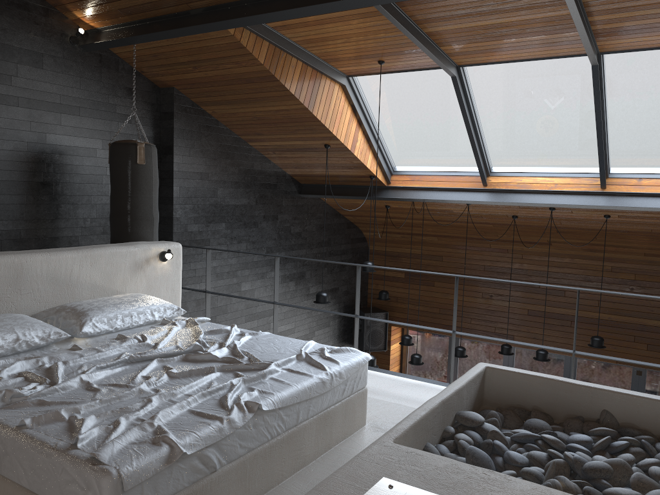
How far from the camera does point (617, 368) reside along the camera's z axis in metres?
8.69

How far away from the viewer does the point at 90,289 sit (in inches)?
156

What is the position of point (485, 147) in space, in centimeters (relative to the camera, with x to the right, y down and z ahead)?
(181, -115, 667)

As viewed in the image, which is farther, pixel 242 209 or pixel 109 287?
pixel 242 209

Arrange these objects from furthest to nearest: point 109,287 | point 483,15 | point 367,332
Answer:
point 367,332
point 483,15
point 109,287

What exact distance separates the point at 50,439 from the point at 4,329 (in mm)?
1242

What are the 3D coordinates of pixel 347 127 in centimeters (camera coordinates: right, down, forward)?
(20, -138, 663)

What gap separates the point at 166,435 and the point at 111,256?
2.31 m

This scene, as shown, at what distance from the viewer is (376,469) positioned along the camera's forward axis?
2027mm

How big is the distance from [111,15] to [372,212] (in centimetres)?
486

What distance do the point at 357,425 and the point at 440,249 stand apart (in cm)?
654

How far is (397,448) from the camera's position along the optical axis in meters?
2.20

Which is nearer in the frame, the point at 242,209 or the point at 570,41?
the point at 570,41

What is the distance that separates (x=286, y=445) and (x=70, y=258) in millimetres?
2102

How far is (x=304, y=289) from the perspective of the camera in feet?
28.3

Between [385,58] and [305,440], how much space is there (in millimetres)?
4192

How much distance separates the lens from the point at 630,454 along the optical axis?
101 inches

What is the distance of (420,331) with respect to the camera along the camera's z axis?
10.4 meters

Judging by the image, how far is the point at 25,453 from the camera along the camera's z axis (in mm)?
2069

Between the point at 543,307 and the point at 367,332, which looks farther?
the point at 367,332

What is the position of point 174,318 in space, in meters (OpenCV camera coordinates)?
(-1.09, 0.51, 4.03)

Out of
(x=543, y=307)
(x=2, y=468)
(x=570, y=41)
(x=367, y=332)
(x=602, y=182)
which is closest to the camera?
(x=2, y=468)

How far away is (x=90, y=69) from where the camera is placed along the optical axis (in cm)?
551
